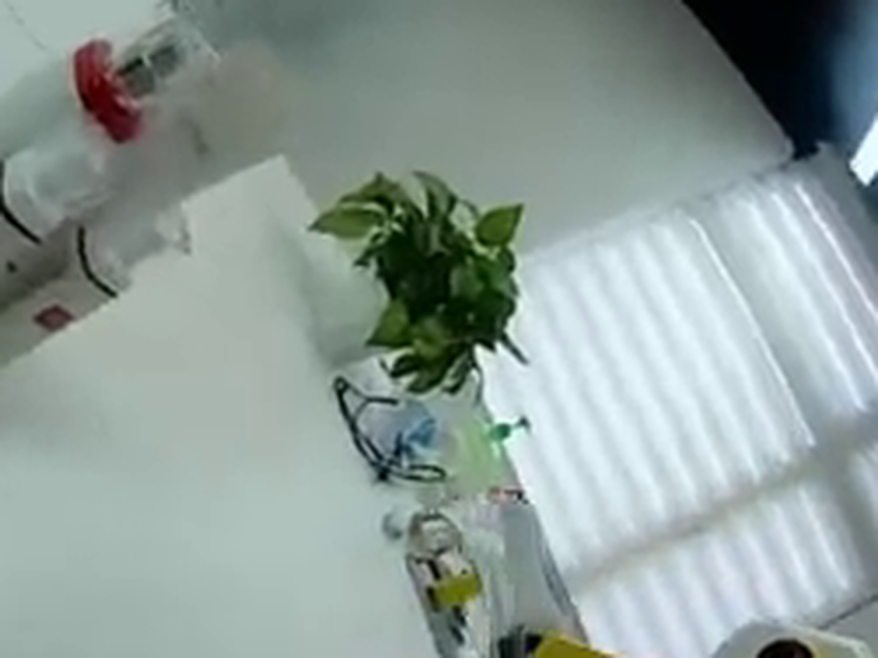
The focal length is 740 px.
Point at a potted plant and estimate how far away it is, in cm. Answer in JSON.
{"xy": [435, 250], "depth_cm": 111.6}
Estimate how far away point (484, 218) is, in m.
1.27
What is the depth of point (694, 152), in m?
2.86
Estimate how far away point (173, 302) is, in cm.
57.2
